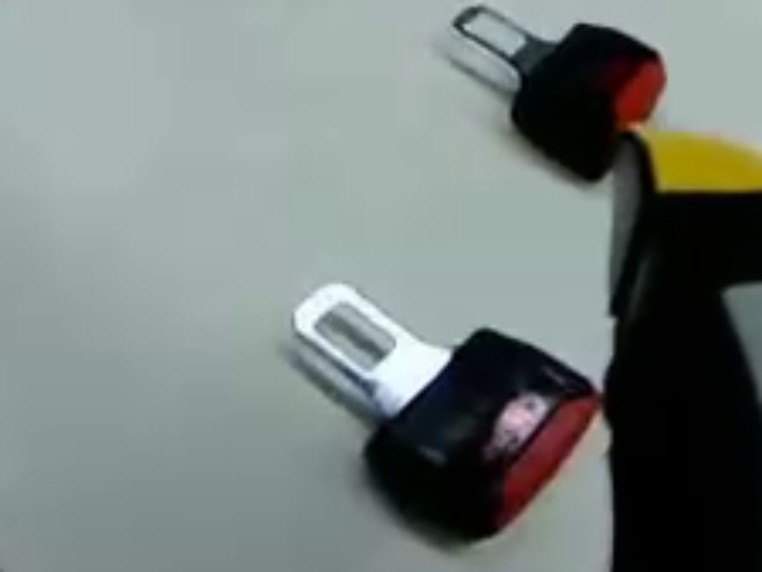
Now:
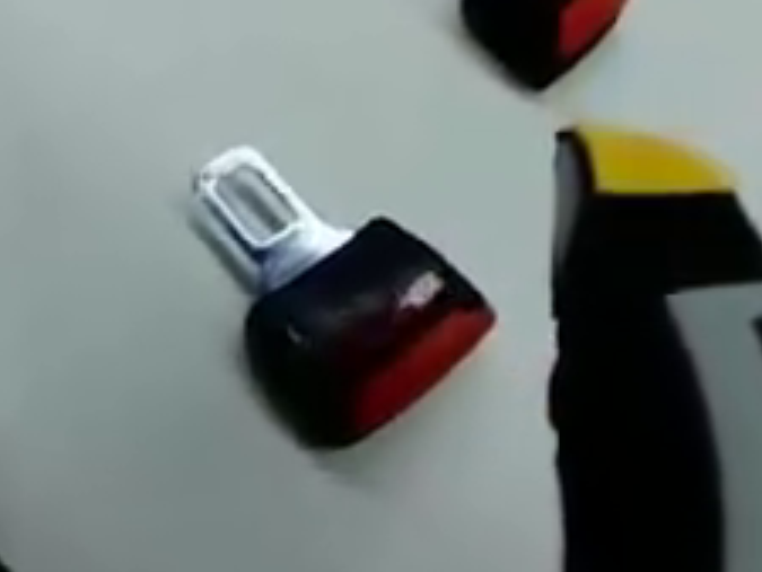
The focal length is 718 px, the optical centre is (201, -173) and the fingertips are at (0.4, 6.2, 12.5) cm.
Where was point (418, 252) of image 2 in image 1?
[526, 355]
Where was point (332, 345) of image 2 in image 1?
[460, 454]
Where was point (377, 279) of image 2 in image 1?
[491, 387]
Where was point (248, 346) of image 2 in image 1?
[372, 469]
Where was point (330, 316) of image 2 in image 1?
[452, 430]
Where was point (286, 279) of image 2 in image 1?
[400, 403]
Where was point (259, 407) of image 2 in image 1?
[389, 521]
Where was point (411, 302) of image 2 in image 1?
[527, 403]
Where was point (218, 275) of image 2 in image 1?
[331, 409]
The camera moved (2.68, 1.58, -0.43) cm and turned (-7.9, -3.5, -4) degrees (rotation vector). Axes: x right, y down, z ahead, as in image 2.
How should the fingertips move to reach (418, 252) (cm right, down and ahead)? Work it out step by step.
Match in image 1: (526, 355)
Lens distortion: too large to triangulate
Depth by eye ≈ 14.5 cm
Right of the camera ≈ 5.2 cm
Down from the camera ≈ 10.2 cm
Offset = (right, down, depth) − fingertips = (5.2, 10.2, 14.5) − (0.4, 6.2, 12.5) = (4.8, 4.0, 2.0) cm
Between the fingers? no
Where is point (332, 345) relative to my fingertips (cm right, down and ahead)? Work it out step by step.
Match in image 1: (460, 454)
Lens distortion: too large to triangulate
Depth by eye ≈ 12.6 cm
Right of the camera ≈ 2.9 cm
Down from the camera ≈ 11.4 cm
Offset = (right, down, depth) − fingertips = (2.9, 11.4, 12.6) − (0.4, 6.2, 12.5) = (2.5, 5.2, 0.1) cm
Between the fingers? no
